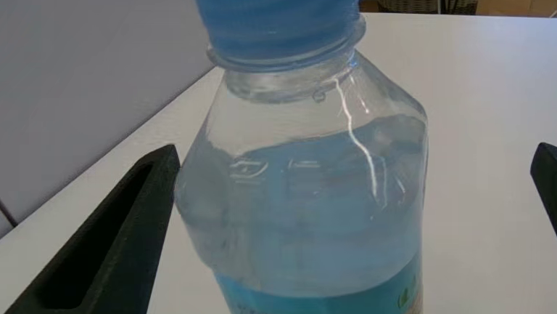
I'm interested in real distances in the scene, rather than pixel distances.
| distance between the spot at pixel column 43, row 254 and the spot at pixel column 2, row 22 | 14.5 cm. |
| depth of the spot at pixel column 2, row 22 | 30.8 cm. |
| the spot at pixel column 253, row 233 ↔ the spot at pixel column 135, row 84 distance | 33.2 cm. |
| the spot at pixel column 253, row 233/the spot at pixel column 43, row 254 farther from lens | The spot at pixel column 43, row 254. |
